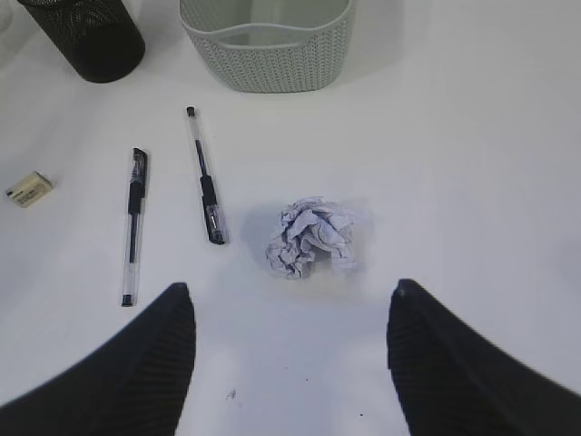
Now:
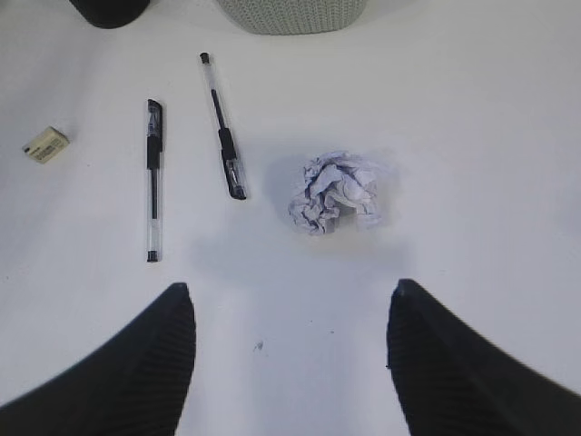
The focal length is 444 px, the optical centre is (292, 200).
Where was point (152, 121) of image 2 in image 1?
[137, 168]
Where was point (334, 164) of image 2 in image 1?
[310, 209]
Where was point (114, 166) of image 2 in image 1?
[96, 211]
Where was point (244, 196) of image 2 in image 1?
[223, 241]
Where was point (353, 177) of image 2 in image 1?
[328, 222]
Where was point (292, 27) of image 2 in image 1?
[274, 86]
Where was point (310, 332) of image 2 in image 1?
[284, 380]
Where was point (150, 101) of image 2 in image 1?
[135, 149]
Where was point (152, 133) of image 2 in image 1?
[135, 179]
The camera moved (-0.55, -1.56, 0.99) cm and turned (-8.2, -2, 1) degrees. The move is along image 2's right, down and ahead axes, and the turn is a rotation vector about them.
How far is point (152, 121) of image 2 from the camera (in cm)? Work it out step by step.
Same point in image 1: (137, 168)
Lens distortion: small
Without the rotation = (137, 168) rotated by (8.2, 2, -1) degrees = (150, 106)
Shift in y = 106 - 121 = -15 px
Pixels from centre = 106 - 200 = -94 px
Depth = (focal length * move down - pixels from centre * move ahead) / shift = (444 * (-1.56) - (-94) * 0.99) / (-15) = (-692.64 - (-93.06)) / (-15) = -599.58 / (-15) = 40.0 cm
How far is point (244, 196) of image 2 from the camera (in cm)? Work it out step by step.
Same point in image 1: (223, 241)
Lens distortion: small
Without the rotation = (223, 241) rotated by (8.2, 2, -1) degrees = (239, 178)
Shift in y = 178 - 196 = -18 px
Pixels from centre = 178 - 200 = -22 px
Depth = (focal length * move down - pixels from centre * move ahead) / shift = (444 * (-1.56) - (-22) * 0.99) / (-18) = (-692.64 - (-21.78)) / (-18) = -670.86 / (-18) = 37.3 cm
